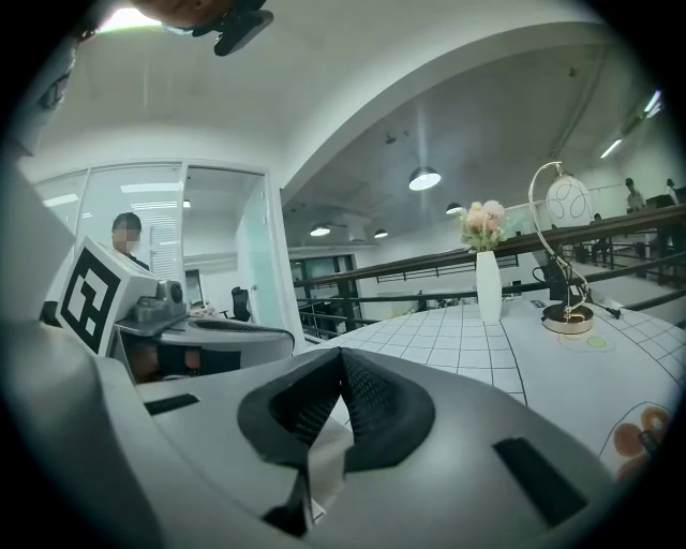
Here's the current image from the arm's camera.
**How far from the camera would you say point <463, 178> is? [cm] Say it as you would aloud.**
Three hundred twenty-five centimetres.

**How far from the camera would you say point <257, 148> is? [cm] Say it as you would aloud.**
One hundred fifty-four centimetres.

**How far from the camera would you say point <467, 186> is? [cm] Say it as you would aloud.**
Three hundred thirty-three centimetres.

